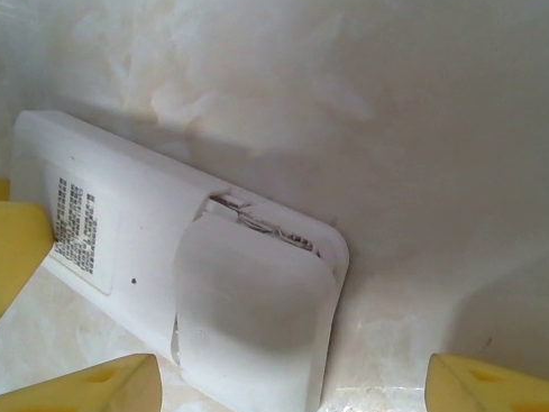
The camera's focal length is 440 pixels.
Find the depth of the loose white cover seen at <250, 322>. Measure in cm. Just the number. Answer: 10.1
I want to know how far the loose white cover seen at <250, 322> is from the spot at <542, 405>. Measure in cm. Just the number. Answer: 5.9
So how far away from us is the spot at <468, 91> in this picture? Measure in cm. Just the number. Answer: 8.7
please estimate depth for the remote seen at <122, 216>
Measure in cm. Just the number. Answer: 12.4
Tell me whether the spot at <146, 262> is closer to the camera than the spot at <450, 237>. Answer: No.
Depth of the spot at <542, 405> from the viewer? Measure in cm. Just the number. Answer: 6.9
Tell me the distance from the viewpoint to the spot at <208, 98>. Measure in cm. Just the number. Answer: 12.5
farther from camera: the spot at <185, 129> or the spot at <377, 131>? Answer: spot at <185, 129>
